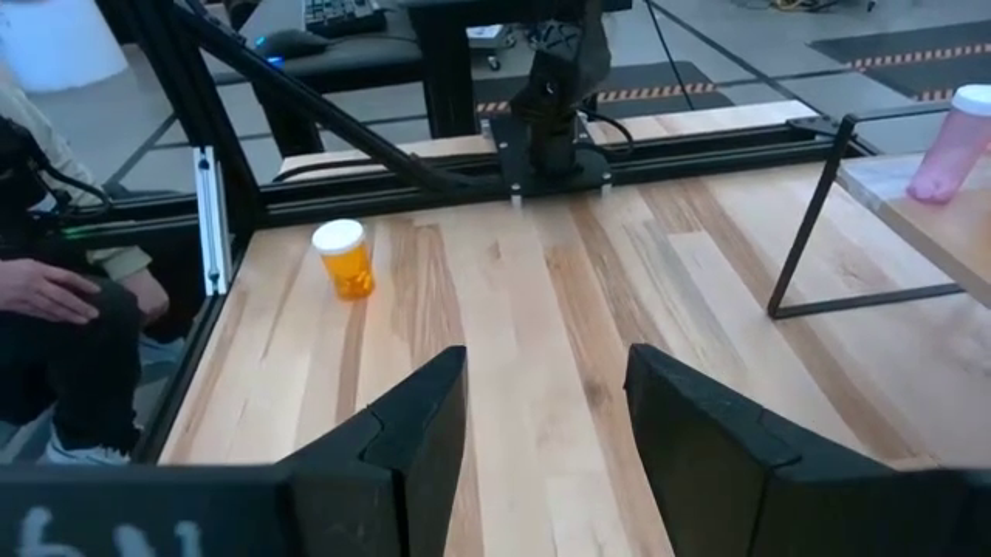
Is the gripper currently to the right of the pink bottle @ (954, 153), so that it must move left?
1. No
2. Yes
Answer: 1.
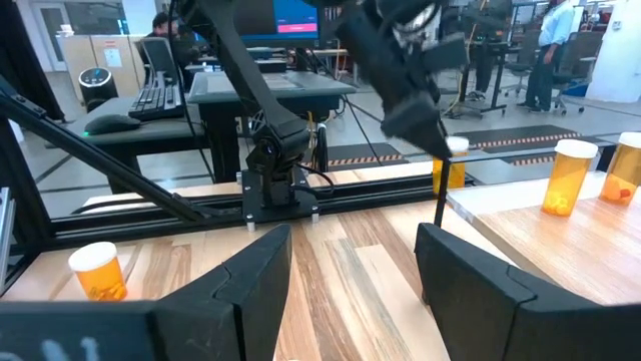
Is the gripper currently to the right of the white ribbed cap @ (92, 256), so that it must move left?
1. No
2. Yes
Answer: 2.
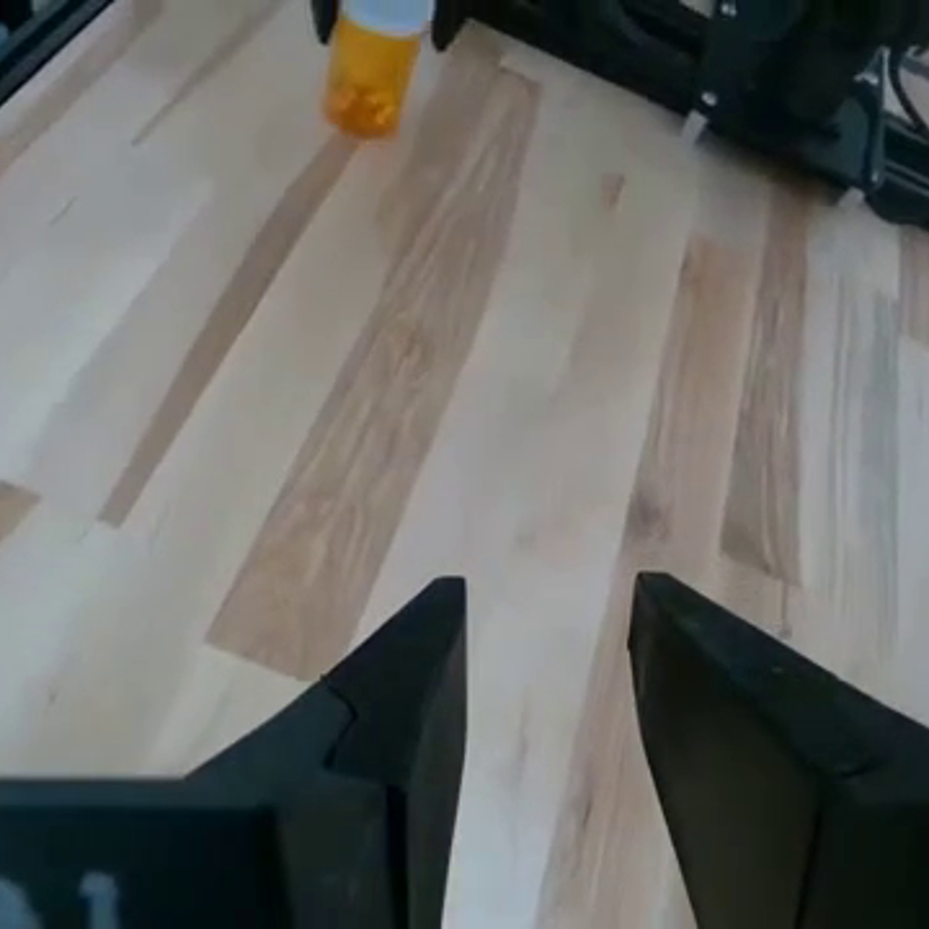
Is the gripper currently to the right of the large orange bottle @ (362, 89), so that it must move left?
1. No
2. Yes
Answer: 2.
